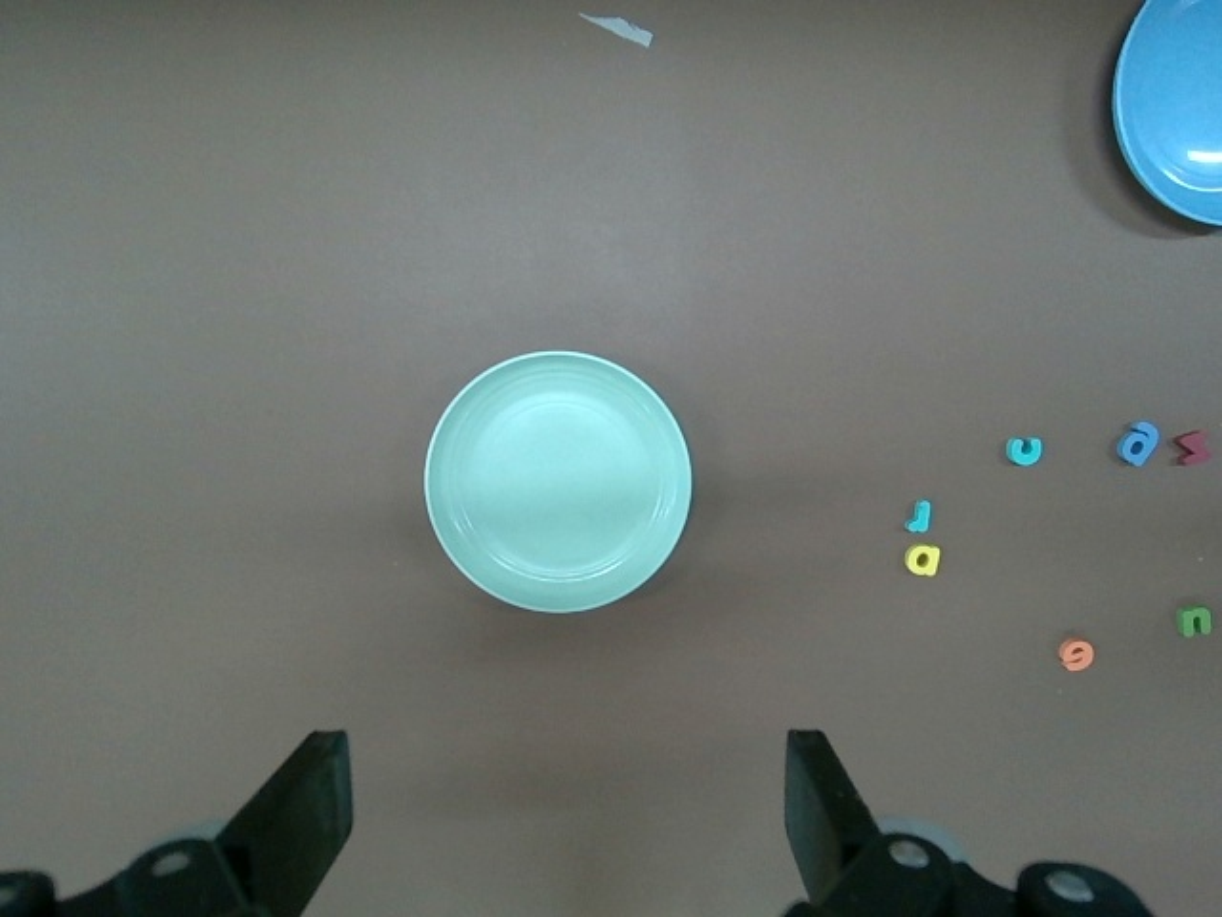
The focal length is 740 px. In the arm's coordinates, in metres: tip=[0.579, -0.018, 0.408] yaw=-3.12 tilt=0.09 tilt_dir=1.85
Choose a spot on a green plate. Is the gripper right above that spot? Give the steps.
Green plate: pixel (558, 469)
Spot straight below the gripper: (590, 453)
Gap right in the picture ≈ -0.025 m
Gap up in the picture ≈ -0.011 m
Picture right, in the arm's axes = (cos(yaw), sin(yaw)) = (cos(-3.12), sin(-3.12)) = (-1.000, -0.022)
Picture up, in the arm's axes = (-sin(yaw), cos(yaw)) = (0.022, -1.000)
Move = gap right · picture right + gap up · picture up = -0.025 · (-1.000, -0.022) + (-0.011) · (0.022, -1.000) = (0.025, 0.012) m
New position = tip + move = (0.579, -0.018) + (0.025, 0.012) = (0.604, -0.006) m
Length of the move = √(0.025² + 0.012²) = 0.028 m
Lined up (within 0.02 m)? 0.028 ≥ 0.02, so no
